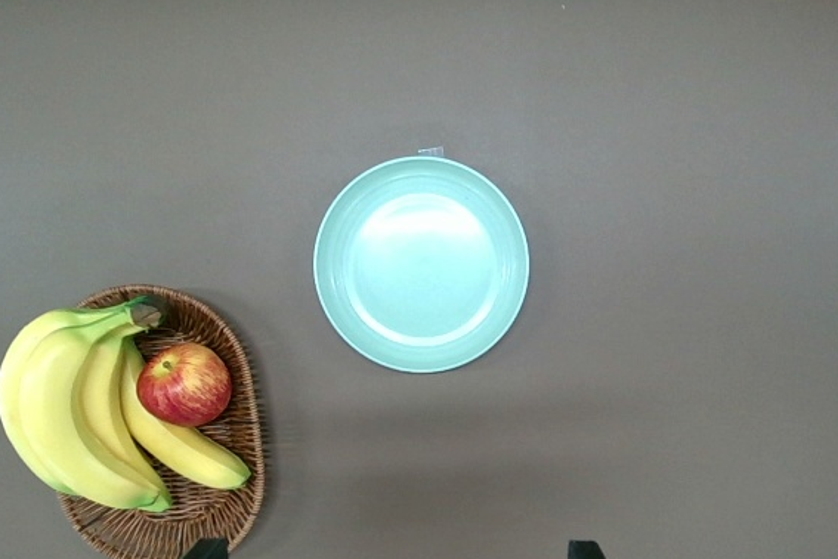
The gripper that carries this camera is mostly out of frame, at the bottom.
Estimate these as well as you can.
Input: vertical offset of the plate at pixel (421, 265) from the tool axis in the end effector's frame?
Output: up: 95 millimeters
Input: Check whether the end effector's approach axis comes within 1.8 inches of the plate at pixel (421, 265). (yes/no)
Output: no
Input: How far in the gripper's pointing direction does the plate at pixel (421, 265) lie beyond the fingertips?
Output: approximately 390 millimeters
